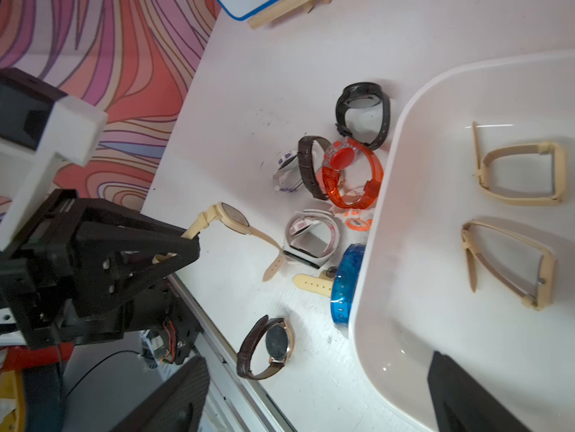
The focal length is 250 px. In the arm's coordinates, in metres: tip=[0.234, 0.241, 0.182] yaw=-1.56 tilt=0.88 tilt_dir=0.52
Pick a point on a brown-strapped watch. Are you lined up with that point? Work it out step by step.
Brown-strapped watch: pixel (277, 330)
Going straight down, the gripper lands at: (415, 330)
Gap right in the image: about -0.161 m
Gap up in the image: about -0.008 m
Image right, in the arm's axes = (cos(yaw), sin(yaw)) = (cos(-1.56), sin(-1.56)) = (0.011, -1.000)
Image up, in the arm's axes = (-sin(yaw), cos(yaw)) = (1.000, 0.011)
Move = gap right * image right + gap up * image up = -0.161 * (0.011, -1.000) + (-0.008) * (1.000, 0.011) = (-0.010, 0.161) m
New position = tip + move = (0.234, 0.241) + (-0.010, 0.161) = (0.224, 0.402) m
Length of the move = sqrt((-0.010)^2 + 0.161^2) = 0.161 m
Lined up (within 0.02 m)? 0.161 >= 0.02, so no
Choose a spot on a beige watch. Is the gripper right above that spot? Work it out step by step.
Beige watch: pixel (538, 302)
Going straight down, the gripper lands at: (415, 330)
Gap right in the image: about 0.091 m
Gap up in the image: about 0.024 m
Image right, in the arm's axes = (cos(yaw), sin(yaw)) = (cos(-1.56), sin(-1.56)) = (0.011, -1.000)
Image up, in the arm's axes = (-sin(yaw), cos(yaw)) = (1.000, 0.011)
Move = gap right * image right + gap up * image up = 0.091 * (0.011, -1.000) + 0.024 * (1.000, 0.011) = (0.025, -0.091) m
New position = tip + move = (0.234, 0.241) + (0.025, -0.091) = (0.259, 0.150) m
Length of the move = sqrt(0.025^2 + (-0.091)^2) = 0.094 m
Lined up (within 0.02 m)? 0.094 >= 0.02, so no
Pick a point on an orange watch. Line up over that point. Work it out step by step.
Orange watch: pixel (340, 154)
Going straight down, the gripper lands at: (415, 330)
Gap right in the image: about -0.058 m
Gap up in the image: about 0.169 m
Image right, in the arm's axes = (cos(yaw), sin(yaw)) = (cos(-1.56), sin(-1.56)) = (0.011, -1.000)
Image up, in the arm's axes = (-sin(yaw), cos(yaw)) = (1.000, 0.011)
Move = gap right * image right + gap up * image up = -0.058 * (0.011, -1.000) + 0.169 * (1.000, 0.011) = (0.168, 0.060) m
New position = tip + move = (0.234, 0.241) + (0.168, 0.060) = (0.402, 0.301) m
Length of the move = sqrt(0.168^2 + 0.060^2) = 0.178 m
Lined up already (within 0.02 m)? 0.178 >= 0.02, so no
